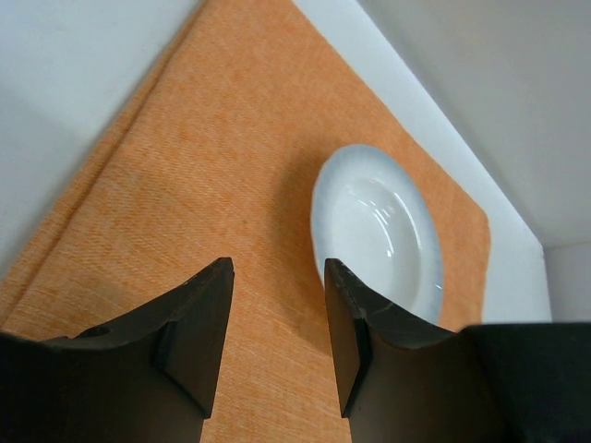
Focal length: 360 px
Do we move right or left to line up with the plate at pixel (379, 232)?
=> Right
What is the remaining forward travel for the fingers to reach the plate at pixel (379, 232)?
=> 130 mm
